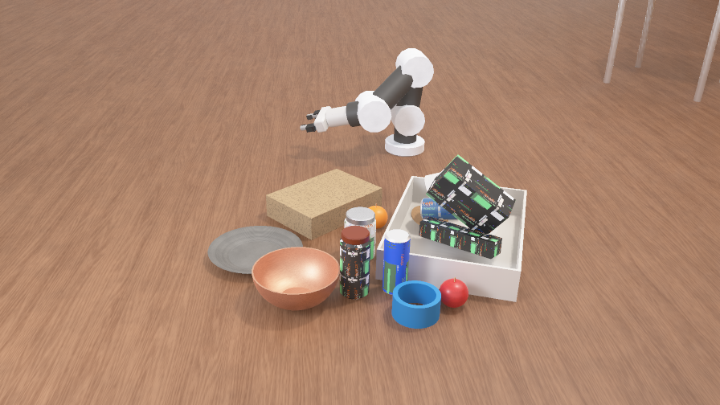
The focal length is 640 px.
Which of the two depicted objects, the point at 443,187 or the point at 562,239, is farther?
the point at 562,239

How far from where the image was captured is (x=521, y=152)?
2078mm

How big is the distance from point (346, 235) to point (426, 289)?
0.197 m

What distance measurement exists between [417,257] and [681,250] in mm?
677

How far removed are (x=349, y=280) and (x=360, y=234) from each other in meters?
0.102

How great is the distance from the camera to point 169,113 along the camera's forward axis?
7.710 ft

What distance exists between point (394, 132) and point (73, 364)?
3.966 ft

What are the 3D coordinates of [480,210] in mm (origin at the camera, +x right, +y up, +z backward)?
(268, -19, -1419)

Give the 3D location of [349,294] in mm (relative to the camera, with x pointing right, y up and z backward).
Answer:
(-21, -189, -1314)

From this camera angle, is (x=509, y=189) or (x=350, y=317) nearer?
(x=350, y=317)

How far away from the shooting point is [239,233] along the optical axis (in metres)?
1.531

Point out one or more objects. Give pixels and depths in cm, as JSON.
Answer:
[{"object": "plate", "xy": [248, 247], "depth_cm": 149.8}, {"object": "bowl", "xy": [296, 277], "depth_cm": 136.8}, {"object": "box", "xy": [460, 237], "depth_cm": 144.2}]

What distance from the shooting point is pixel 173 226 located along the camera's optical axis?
1.589 metres

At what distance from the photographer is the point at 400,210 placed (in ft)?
5.130

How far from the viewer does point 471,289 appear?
134.4 cm

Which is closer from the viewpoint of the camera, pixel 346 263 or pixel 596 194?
pixel 346 263

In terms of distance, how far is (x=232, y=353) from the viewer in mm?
1167

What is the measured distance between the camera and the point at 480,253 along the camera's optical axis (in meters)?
1.419
